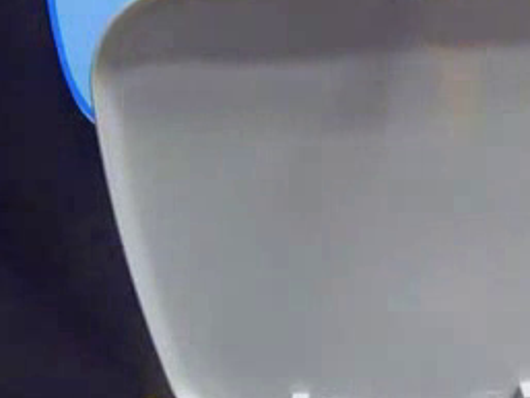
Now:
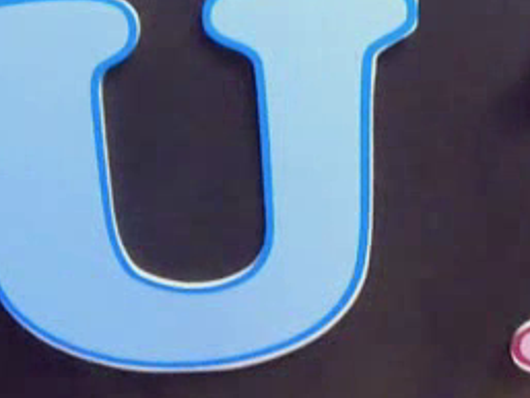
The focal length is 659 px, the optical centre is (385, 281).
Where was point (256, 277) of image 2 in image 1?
hidden
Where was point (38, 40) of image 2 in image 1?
out of view
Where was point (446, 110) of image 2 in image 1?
out of view
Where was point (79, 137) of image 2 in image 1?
out of view
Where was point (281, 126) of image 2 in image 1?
out of view
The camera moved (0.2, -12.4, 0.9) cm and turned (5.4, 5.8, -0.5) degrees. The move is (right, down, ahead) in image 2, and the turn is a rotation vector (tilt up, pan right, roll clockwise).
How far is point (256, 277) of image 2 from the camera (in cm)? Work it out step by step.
In image 1: hidden, so can't triangulate
Depth by eye ≈ 44.3 cm
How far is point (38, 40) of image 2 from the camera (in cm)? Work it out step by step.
In image 1: out of view, so can't triangulate
Depth by eye ≈ 34.6 cm
